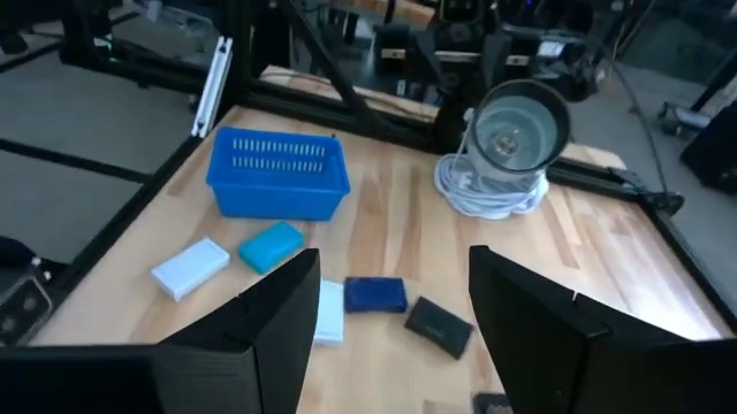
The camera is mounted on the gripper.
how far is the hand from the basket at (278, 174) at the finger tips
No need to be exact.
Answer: roughly 42 centimetres
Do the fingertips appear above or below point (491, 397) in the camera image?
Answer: above
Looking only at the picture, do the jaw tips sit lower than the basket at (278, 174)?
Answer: yes
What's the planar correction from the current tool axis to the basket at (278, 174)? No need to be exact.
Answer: 13 centimetres left; 8 centimetres down
